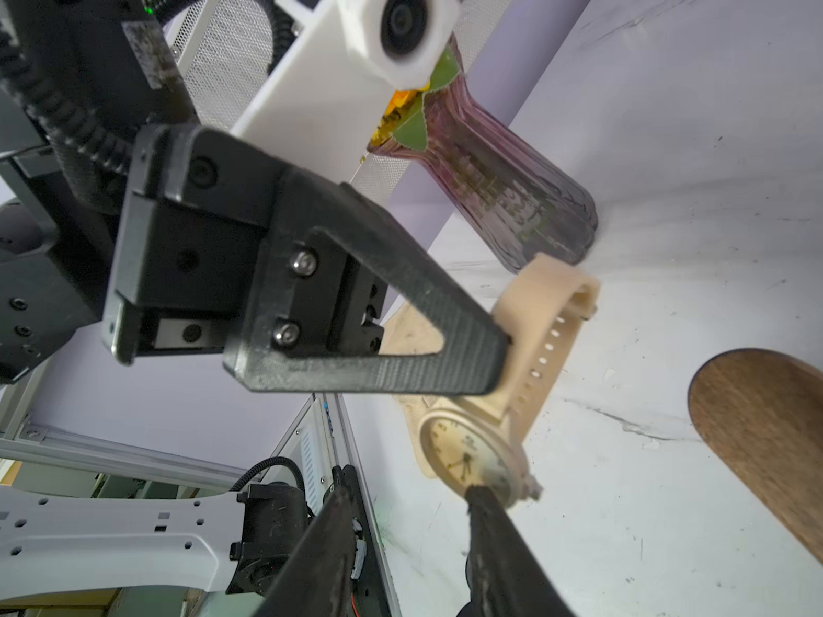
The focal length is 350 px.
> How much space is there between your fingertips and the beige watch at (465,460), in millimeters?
19 millimetres
